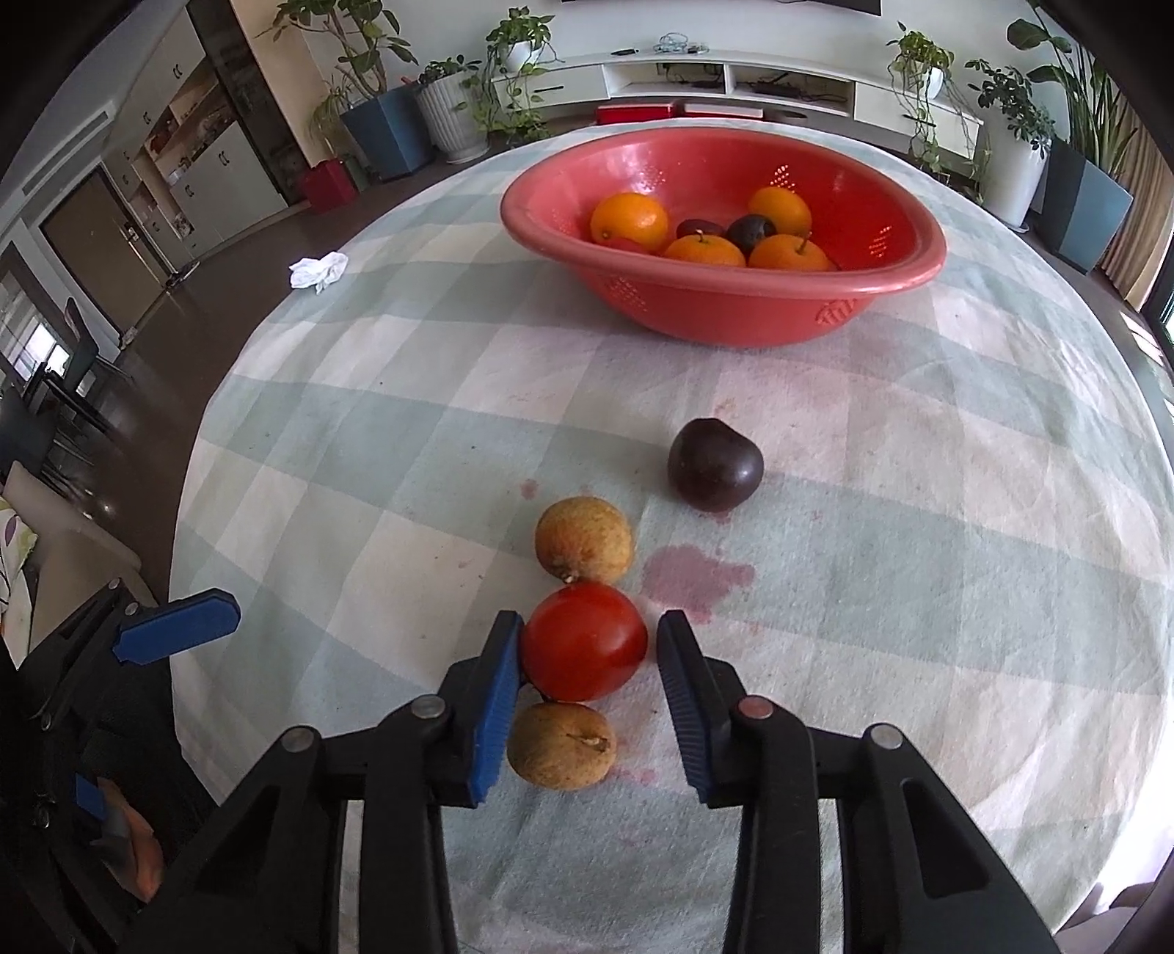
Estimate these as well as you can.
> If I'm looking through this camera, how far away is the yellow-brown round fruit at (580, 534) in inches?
I'd estimate 4.8 inches.
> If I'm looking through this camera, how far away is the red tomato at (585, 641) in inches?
I'd estimate 4.2 inches.
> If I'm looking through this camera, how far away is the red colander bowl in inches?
I'd estimate 5.9 inches.
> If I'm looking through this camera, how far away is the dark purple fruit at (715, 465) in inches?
I'd estimate 5.1 inches.
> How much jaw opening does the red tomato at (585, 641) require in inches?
About 1.3 inches, judging by the image.
